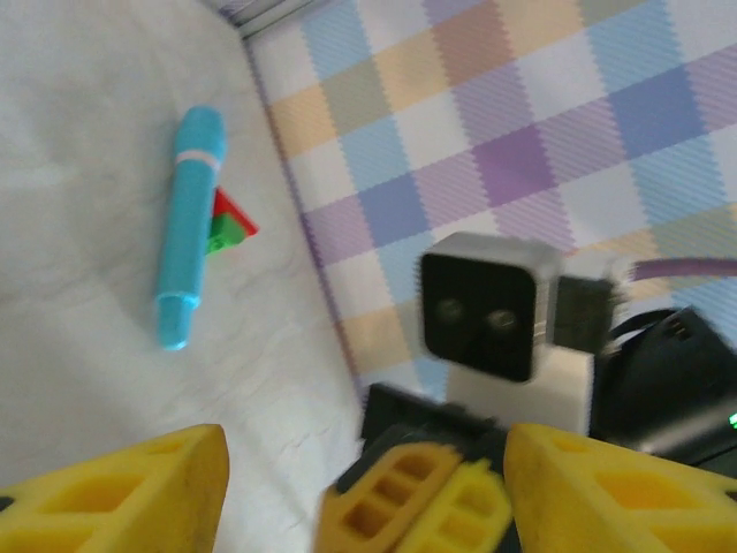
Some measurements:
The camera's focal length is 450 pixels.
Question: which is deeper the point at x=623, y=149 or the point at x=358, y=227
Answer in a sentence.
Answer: The point at x=358, y=227 sits farther back.

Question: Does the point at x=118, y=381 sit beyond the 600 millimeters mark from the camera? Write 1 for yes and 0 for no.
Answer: 0

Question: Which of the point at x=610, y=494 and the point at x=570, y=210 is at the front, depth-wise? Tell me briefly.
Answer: The point at x=610, y=494.

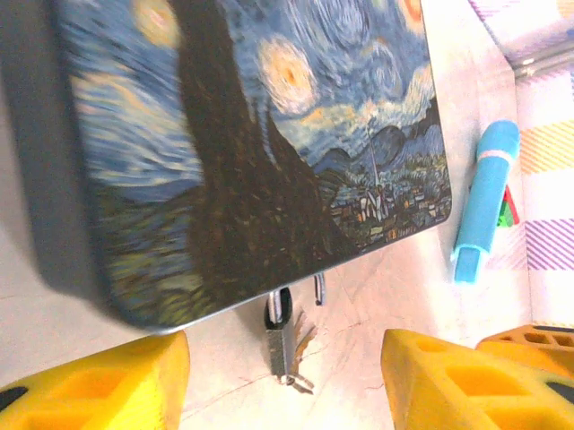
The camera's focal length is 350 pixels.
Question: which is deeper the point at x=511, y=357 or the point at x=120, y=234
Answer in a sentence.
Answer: The point at x=511, y=357 sits farther back.

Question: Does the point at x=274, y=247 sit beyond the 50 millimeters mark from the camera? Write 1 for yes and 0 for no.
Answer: 1

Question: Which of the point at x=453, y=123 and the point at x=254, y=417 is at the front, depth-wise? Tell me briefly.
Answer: The point at x=254, y=417.

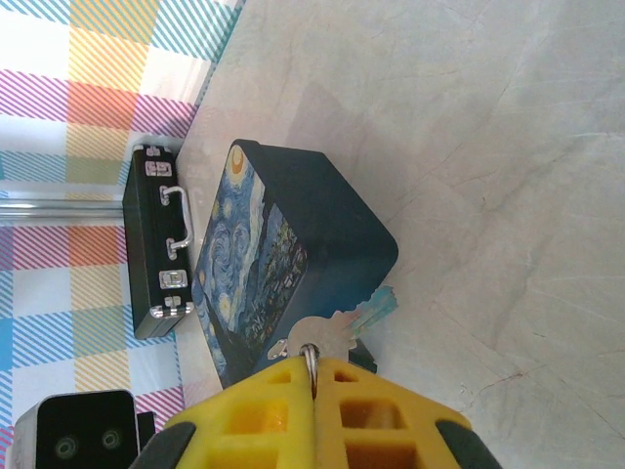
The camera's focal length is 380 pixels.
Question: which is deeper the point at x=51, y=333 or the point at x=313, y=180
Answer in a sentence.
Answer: The point at x=51, y=333 sits farther back.

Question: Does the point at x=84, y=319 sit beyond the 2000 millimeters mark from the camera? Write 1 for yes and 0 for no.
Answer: 0

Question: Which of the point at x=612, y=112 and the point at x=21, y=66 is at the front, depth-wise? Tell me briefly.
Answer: The point at x=612, y=112.

